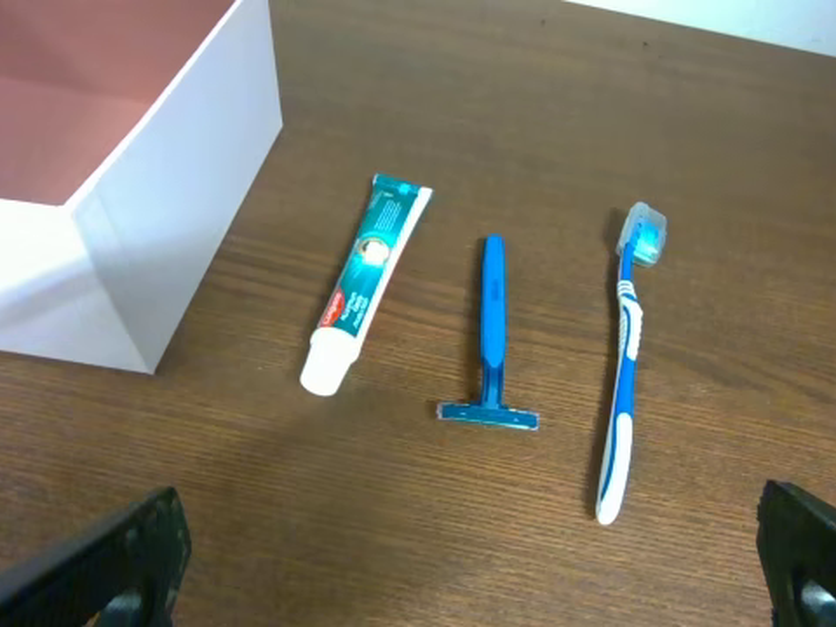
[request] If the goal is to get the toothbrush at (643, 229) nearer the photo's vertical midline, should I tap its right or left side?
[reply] Right.
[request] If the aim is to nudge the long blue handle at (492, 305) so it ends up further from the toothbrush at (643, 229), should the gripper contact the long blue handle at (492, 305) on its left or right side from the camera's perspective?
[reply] Right.
